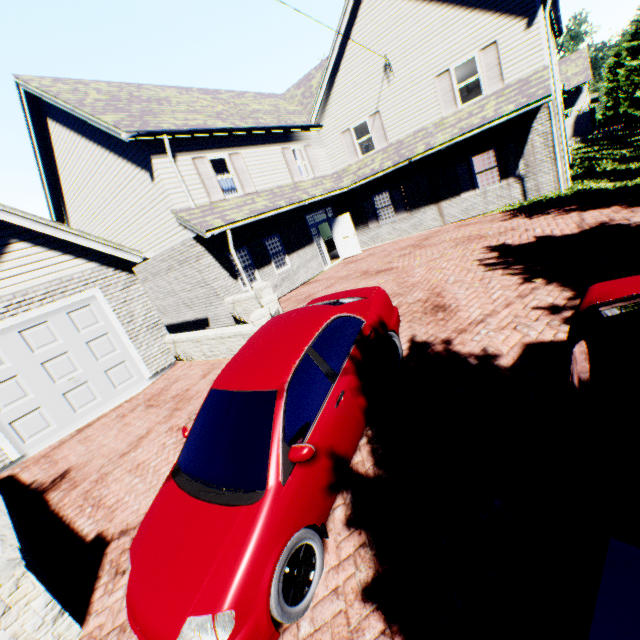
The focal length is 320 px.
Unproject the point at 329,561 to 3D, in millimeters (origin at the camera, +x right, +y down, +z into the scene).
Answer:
(95, 2422, 3209)

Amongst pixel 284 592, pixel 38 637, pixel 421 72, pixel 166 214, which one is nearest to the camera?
pixel 284 592

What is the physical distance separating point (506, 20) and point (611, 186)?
279 inches

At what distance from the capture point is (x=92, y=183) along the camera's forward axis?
1351cm

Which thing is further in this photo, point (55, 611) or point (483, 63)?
point (483, 63)

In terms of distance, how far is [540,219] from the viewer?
362 inches

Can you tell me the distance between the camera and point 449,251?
31.5 ft

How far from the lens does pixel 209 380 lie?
311 inches

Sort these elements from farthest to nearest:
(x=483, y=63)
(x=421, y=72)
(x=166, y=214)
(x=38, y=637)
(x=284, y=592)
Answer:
(x=421, y=72) → (x=483, y=63) → (x=166, y=214) → (x=38, y=637) → (x=284, y=592)

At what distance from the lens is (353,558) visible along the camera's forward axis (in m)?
3.13

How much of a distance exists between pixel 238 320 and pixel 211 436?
8.80 m

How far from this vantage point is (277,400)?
11.0ft

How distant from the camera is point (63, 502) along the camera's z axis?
5.92m

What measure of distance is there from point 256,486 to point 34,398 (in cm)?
809

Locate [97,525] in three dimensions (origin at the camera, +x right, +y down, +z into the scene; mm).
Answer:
(-3582, 3309, 5152)

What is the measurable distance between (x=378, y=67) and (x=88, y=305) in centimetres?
1530

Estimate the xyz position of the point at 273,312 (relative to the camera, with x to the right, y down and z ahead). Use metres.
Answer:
(-1.14, -0.18, 7.87)

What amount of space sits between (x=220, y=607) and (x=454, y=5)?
18117 millimetres

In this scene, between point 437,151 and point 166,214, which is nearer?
point 166,214

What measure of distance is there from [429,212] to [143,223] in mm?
12998

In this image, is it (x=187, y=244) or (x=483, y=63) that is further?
(x=483, y=63)

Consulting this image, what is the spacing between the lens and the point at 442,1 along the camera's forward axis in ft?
40.3

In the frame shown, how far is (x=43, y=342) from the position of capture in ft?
26.6
